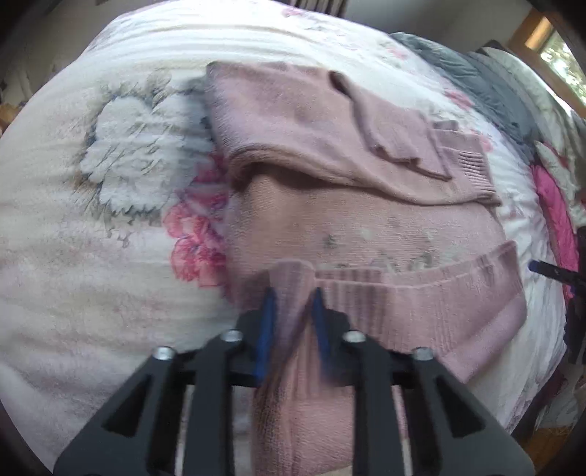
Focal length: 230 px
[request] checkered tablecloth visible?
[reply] No
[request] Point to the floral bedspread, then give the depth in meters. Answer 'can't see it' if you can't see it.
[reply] <109, 256>, 0.112 m
